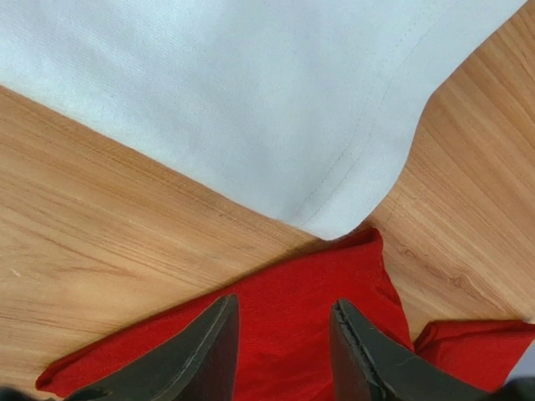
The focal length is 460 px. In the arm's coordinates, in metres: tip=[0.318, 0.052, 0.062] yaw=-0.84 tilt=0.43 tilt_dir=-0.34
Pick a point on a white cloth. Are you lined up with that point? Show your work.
White cloth: pixel (266, 92)
Where the gripper would land: (239, 225)
Offset right in the picture ≈ 0.010 m
Offset up in the picture ≈ 0.056 m
Picture right, in the arm's axes = (cos(yaw), sin(yaw)) = (cos(-0.84), sin(-0.84)) = (0.667, -0.745)
Picture up, in the arm's axes = (-sin(yaw), cos(yaw)) = (0.745, 0.667)
Move = offset right × picture right + offset up × picture up = 0.010 × (0.667, -0.745) + 0.056 × (0.745, 0.667) = (0.048, 0.030) m
New position = tip + move = (0.318, 0.052) + (0.048, 0.030) = (0.366, 0.082) m
Length of the move = √(0.048² + 0.030²) = 0.057 m
Lined up (within 0.02 m)? 0.057 ≥ 0.02, so no
